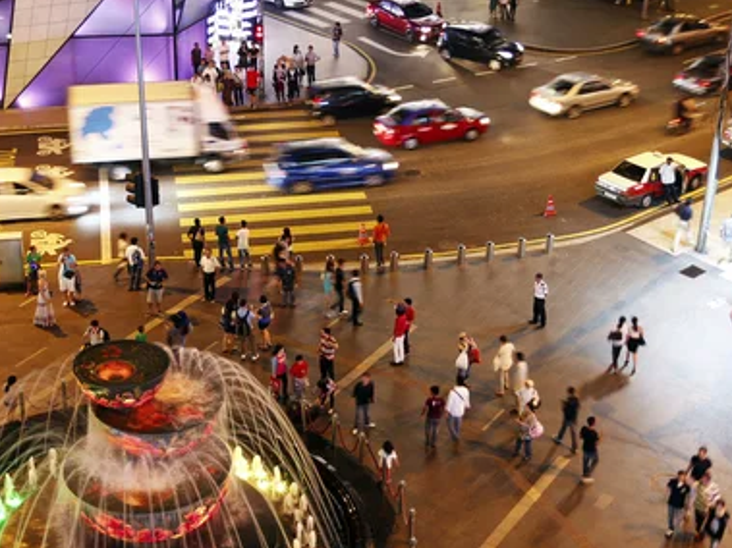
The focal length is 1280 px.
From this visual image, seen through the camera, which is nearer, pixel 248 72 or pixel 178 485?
pixel 178 485

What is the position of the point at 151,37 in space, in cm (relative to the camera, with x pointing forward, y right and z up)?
(4076, -685, 756)

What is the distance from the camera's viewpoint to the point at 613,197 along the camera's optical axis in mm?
34779

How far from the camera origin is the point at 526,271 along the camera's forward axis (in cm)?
3109

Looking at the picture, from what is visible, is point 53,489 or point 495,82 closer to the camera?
point 53,489

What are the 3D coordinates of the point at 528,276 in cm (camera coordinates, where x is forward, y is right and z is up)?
(3080, 387, -7)

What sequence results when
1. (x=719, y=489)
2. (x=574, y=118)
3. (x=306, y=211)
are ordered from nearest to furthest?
1. (x=719, y=489)
2. (x=306, y=211)
3. (x=574, y=118)

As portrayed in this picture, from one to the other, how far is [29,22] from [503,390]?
836 inches

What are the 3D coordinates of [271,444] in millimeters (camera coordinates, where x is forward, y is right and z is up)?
(22861, -1690, -3052)

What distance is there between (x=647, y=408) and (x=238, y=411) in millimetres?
8372

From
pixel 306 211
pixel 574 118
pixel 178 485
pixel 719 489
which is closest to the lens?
pixel 178 485

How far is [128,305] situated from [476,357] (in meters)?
8.33

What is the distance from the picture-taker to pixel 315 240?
32599 mm

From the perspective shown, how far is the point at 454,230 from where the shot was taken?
109 ft

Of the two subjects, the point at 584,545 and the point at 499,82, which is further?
the point at 499,82

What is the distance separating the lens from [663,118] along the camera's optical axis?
4082cm

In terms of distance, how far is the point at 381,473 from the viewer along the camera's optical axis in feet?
74.7

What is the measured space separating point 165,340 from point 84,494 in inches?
336

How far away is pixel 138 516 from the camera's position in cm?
1901

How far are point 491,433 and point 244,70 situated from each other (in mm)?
21437

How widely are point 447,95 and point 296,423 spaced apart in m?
20.4

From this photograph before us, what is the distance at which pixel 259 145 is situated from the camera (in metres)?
38.0

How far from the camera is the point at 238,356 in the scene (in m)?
27.0
